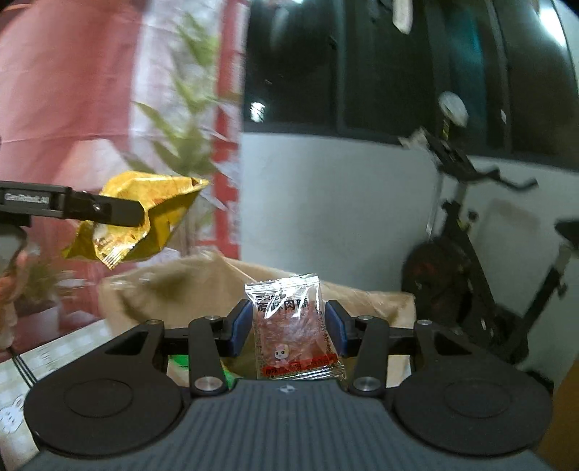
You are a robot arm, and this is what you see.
1. Checking: how far is the point at (445, 192) from the point at (502, 172)? Answer in centimetres.
43.8 cm
2. Could you estimate how much farther the point at (428, 209) is from the camera than the point at (473, 240)? Answer in centimetres.
25.4 cm
3. does the point at (193, 123) sit closer to the lens than the point at (107, 67) does
True or false?
false
